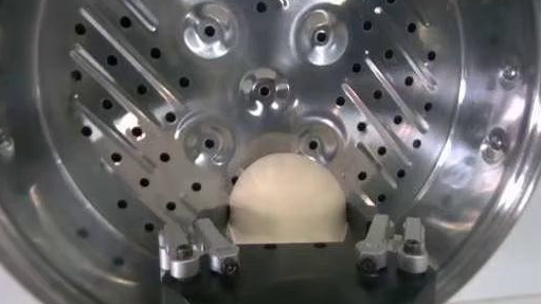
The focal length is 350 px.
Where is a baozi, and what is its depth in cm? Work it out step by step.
Position in the image: (286, 201)
Endpoints: (228, 199), (345, 197)
Size in the image = sqrt((345 - 228)^2 + (199 - 197)^2) = 117 px
Physical size ≈ 7.9 cm
Depth = focal length * physical size / size in the image = 350 * 7.9 / 117 = 23.6 cm
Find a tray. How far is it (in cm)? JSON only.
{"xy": [256, 43], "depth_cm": 22.4}
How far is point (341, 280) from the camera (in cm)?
13.9
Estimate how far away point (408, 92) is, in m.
0.245
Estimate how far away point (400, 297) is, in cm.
13.1
